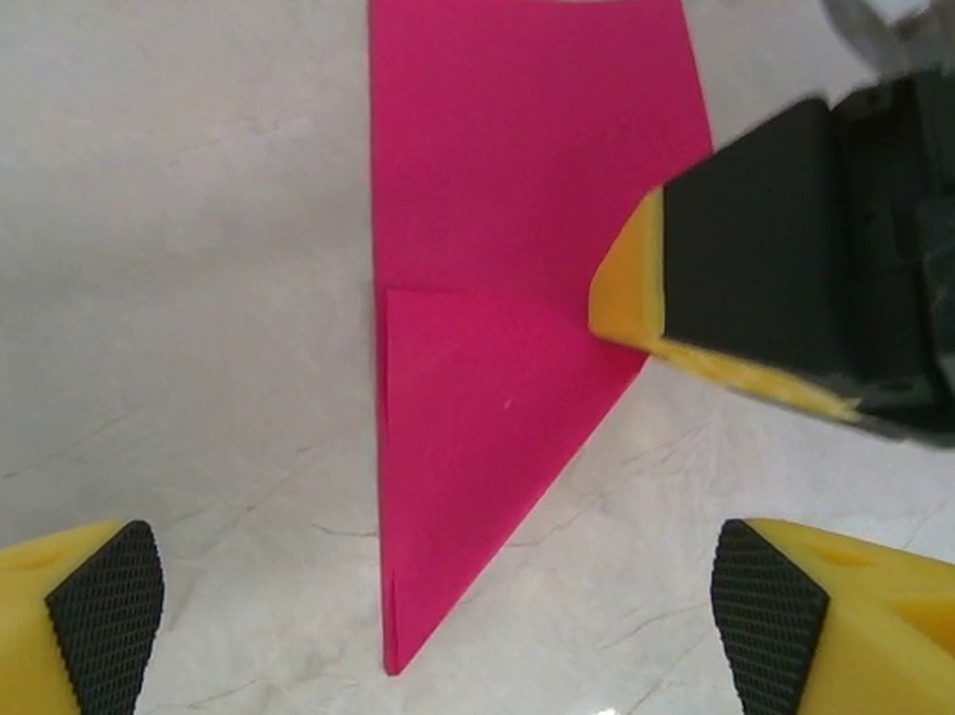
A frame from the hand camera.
lateral gap to the paper near (529,116): 3 cm right
tool tip to the paper near (529,116) along axis: 17 cm
